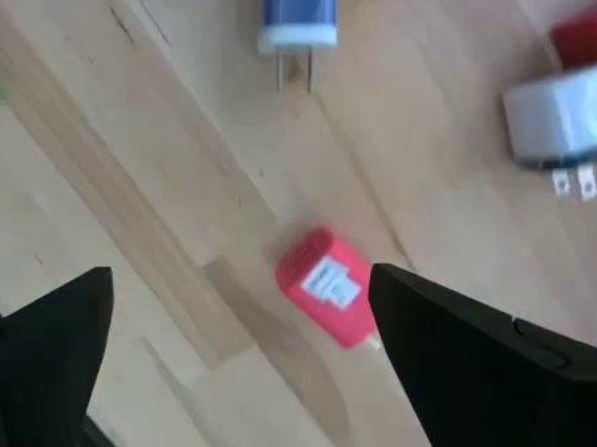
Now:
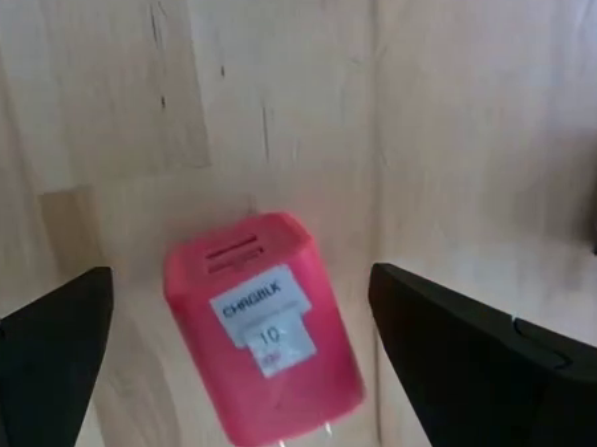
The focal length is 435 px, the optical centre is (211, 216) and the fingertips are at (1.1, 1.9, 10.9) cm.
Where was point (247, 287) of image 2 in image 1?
[315, 272]
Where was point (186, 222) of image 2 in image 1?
[276, 249]
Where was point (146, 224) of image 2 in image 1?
[257, 260]
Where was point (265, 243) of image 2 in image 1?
[317, 247]
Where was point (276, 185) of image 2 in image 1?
[314, 211]
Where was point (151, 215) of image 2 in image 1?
[258, 254]
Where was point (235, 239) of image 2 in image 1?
[302, 250]
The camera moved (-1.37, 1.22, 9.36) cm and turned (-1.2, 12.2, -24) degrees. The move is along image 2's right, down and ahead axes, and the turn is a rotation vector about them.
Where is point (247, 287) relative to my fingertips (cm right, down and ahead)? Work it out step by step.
Match in image 1: (315, 272)
Lens distortion: small
Corrected for the turn = (315, 272) rotated by (1.2, -12.2, 24) degrees = (194, 280)
Parallax in x = 194 − 247 = -53 px
Pixels from centre = 194 − 211 = -17 px
Depth = (focal length × move right − pixels from centre × move ahead) / parallax = (435 × (-1.37) − (-17) × 9.36) / (-53) = (-595.95 − (-159.12)) / (-53) = -436.83 / (-53) = 8.2 cm
Right of the camera = (x − centre x) × depth / focal length = (247 − 211) × 8.2 / 435 = 0.7 cm
Down from the camera = (y − centre y) × depth / focal length = (287 − 216) × 8.2 / 435 = 1.3 cm
Offset = (right, down, depth) − fingertips = (0.7, 1.3, 8.2) − (1.1, 1.9, 10.9) = (-0.4, -0.6, -2.7) cm
If I closed now, would that point be between the fingertips? maybe
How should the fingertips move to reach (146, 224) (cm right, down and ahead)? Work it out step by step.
Match in image 1: (257, 260)
Lens distortion: small
Corrected for the turn = (257, 260) rotated by (1.2, -12.2, 24) degrees = (147, 247)
Parallax in y = 247 − 224 = 23 px
Pixels from centre = 247 − 216 = 31 px
Depth = (focal length × move down − pixels from centre × move ahead) / parallax = (435 × 1.22 − 31 × 9.36) / 23 = (530.7 − 290.16) / 23 = 240.54 / 23 = 10.5 cm
Right of the camera = (x − centre x) × depth / focal length = (146 − 211) × 10.5 / 435 = -1.6 cm
Down from the camera = (y − centre y) × depth / focal length = (224 − 216) × 10.5 / 435 = 0.2 cm
Offset = (right, down, depth) − fingertips = (-1.6, 0.2, 10.5) − (1.1, 1.9, 10.9) = (-2.7, -1.7, -0.4) cm
If I closed now, would that point be between the fingertips? maybe
